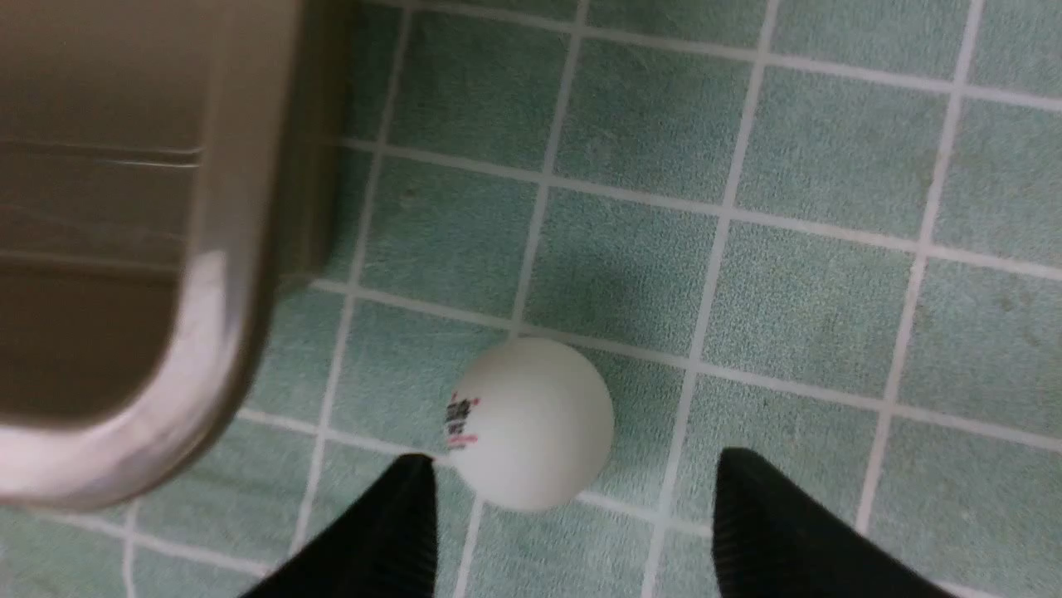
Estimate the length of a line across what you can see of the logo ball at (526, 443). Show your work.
Real span ≈ 4.0 cm
Endpoints: (517, 510), (542, 338)
Apparent span = √((542 - 517)² + (510 - 338)²) = 174 px
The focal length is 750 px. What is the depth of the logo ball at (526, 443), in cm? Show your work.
Distance from the camera = focal length × real span / apparent span = 750 × 4.0 / 174 = 17.2 cm
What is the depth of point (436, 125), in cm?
21.3
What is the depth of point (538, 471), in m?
0.171
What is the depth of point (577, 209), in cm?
20.7
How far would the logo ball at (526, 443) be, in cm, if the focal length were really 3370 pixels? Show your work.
Distance from the camera = focal length × real span / apparent span = 3370 × 4.0 / 174 = 77.5 cm
